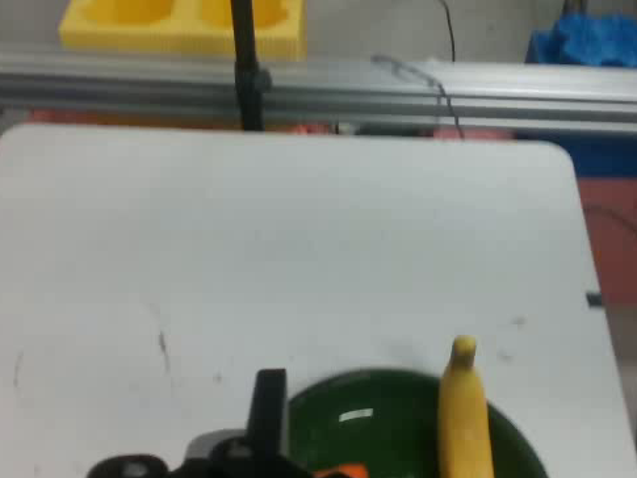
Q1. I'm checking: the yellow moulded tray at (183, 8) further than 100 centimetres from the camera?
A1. yes

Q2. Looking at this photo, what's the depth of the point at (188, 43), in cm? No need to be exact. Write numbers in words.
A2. one hundred twenty-eight centimetres

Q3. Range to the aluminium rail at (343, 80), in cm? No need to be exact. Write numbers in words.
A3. ninety centimetres

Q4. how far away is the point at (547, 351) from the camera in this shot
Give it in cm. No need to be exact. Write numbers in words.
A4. sixty-five centimetres

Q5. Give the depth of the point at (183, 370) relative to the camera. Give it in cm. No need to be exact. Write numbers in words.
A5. sixty-five centimetres

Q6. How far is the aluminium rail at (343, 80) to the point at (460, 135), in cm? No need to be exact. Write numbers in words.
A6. fifteen centimetres

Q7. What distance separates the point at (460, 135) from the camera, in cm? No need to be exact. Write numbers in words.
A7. ninety-one centimetres

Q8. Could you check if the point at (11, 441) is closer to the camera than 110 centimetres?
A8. yes

